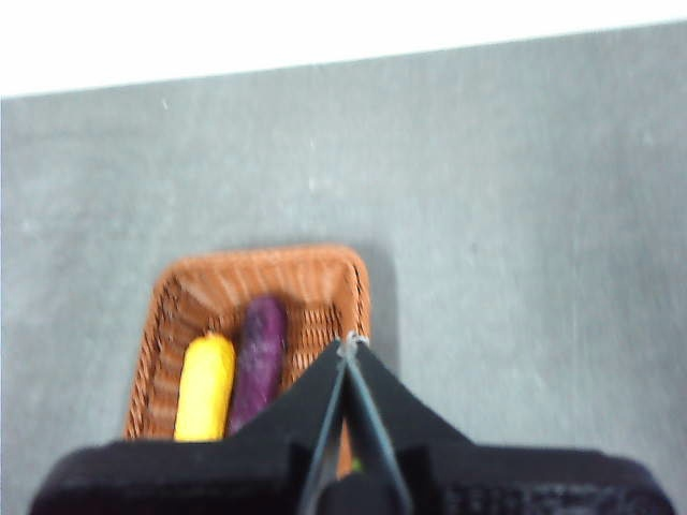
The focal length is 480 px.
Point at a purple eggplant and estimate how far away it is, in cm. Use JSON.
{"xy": [263, 337], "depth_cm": 41.0}
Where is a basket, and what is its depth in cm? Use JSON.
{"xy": [204, 294], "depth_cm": 45.0}
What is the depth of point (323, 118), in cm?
57.8
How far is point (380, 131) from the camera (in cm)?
55.8
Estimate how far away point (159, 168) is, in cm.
57.6
